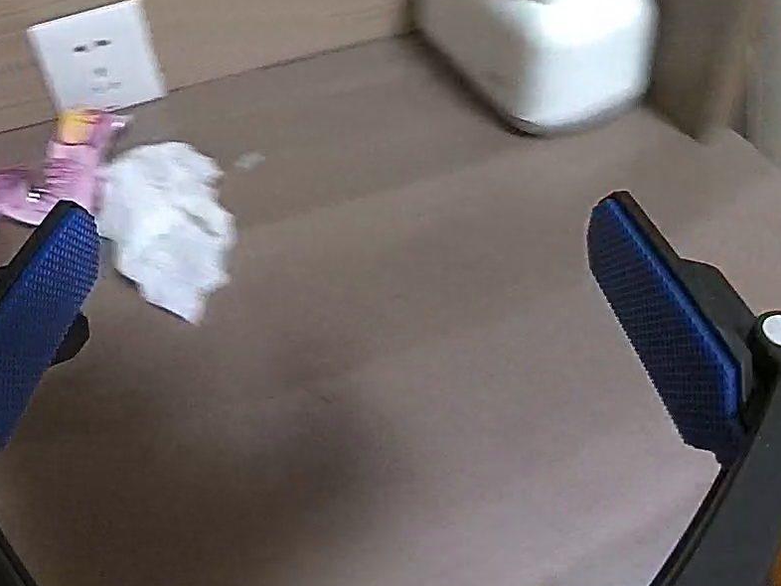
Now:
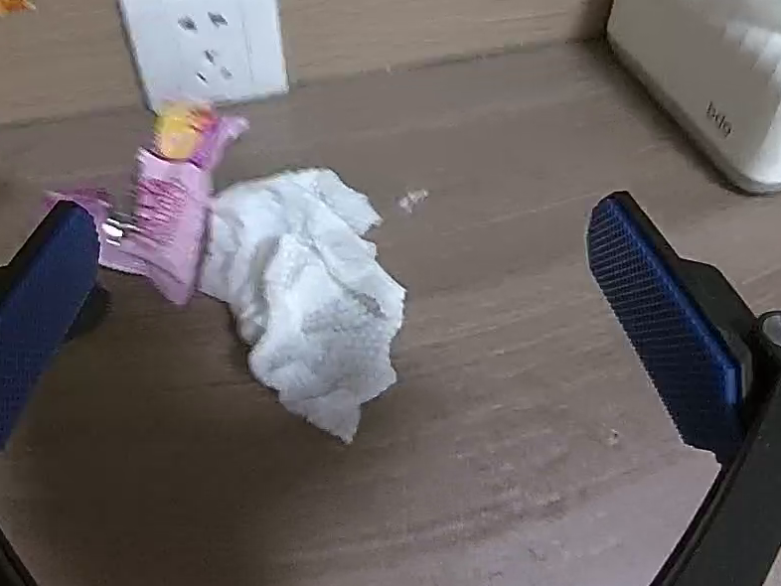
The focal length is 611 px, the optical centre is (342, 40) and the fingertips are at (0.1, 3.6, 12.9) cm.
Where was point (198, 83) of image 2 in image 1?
[93, 95]
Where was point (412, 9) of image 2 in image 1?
[254, 22]
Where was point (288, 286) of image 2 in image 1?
[163, 234]
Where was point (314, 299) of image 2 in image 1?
[184, 241]
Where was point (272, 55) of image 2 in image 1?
[148, 67]
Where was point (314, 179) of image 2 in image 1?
[175, 150]
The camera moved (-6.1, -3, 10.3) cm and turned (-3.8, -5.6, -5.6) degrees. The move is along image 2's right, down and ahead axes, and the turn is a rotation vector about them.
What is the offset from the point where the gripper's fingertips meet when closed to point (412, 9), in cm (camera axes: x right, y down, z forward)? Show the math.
Match in image 1: (254, 22)
Lens distortion: small
With the camera's turn undone = (254, 22) rotated by (3.8, 5.6, 5.6) degrees = (318, -24)
Disparity in x = 318 - 412 = -94 px
Pixels from centre = 318 - 342 = -24 px
Depth = (focal length * move right - pixels from centre * move ahead) / disparity = (611 * (-6.1) - (-24) * 10.3) / (-94) = (-3727.1 - (-247.2)) / (-94) = -3479.9 / (-94) = 37.0 cm
Right of the camera = (x - centre x) * depth / focal length = (412 - 342) * 37.0 / 611 = 4.2 cm
Down from the camera = (y - centre y) * depth / focal length = (9 - 40) * 37.0 / 611 = -1.9 cm
Offset = (right, down, depth) - fingertips = (4.2, -1.9, 37.0) - (0.1, 3.6, 12.9) = (4.1, -5.5, 24.1) cm
Between the fingers? no
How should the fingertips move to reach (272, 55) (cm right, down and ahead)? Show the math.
Match in image 1: (148, 67)
Lens distortion: too large to triangulate
Estimated depth ≈ 36.0 cm
Right of the camera = (x - centre x) * depth / focal length = (272 - 342) * 36.0 / 611 = -4.1 cm
Down from the camera = (y - centre y) * depth / focal length = (55 - 40) * 36.0 / 611 = 0.9 cm
Offset = (right, down, depth) - fingertips = (-4.1, 0.9, 36.0) - (0.1, 3.6, 12.9) = (-4.2, -2.7, 23.1) cm
Between the fingers? no
